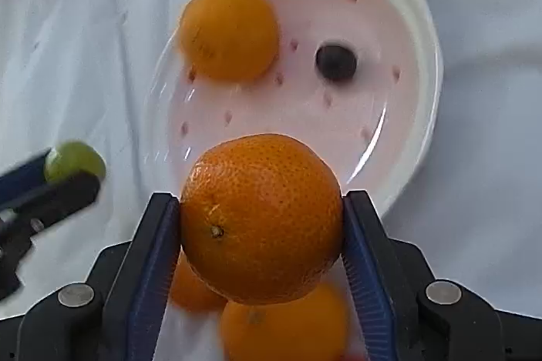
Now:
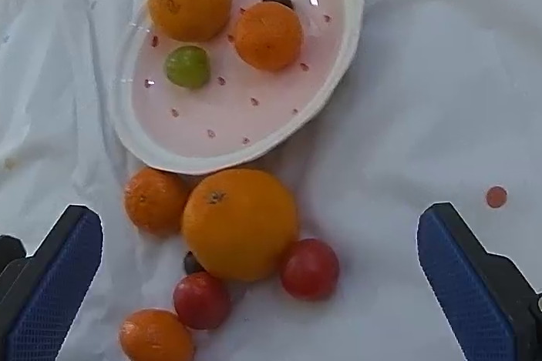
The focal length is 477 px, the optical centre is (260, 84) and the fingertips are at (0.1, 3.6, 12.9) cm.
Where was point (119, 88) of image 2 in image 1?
[153, 132]
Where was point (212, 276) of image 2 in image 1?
out of view
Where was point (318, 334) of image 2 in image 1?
out of view
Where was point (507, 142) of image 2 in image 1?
out of view
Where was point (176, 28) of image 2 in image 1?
[213, 73]
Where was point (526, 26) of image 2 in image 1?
out of view
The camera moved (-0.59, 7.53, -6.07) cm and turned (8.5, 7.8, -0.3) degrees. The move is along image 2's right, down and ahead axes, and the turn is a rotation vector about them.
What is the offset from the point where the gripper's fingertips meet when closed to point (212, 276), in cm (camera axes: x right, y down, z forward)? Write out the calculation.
Same point in image 1: out of view, so can't triangulate
Depth by eye ≈ 24.2 cm
Right of the camera ≈ -2.6 cm
Down from the camera ≈ 10.4 cm
From the fingertips = (right, down, depth) - fingertips = (-2.6, 10.4, 24.2) - (0.1, 3.6, 12.9) = (-2.7, 6.8, 11.3) cm
Between the fingers? no
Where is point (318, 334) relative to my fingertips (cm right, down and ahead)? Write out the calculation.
Same point in image 1: out of view, so can't triangulate
Depth by eye ≈ 21.3 cm
Right of the camera ≈ 2.9 cm
Down from the camera ≈ 12.5 cm
From the fingertips = (right, down, depth) - fingertips = (2.9, 12.5, 21.3) - (0.1, 3.6, 12.9) = (2.8, 8.9, 8.4) cm
Between the fingers? no
